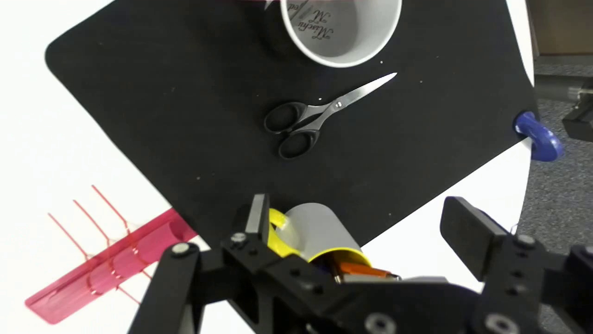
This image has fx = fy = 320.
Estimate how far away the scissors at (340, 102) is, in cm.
35.3
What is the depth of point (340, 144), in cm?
36.2
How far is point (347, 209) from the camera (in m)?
0.390
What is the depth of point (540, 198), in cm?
146.1
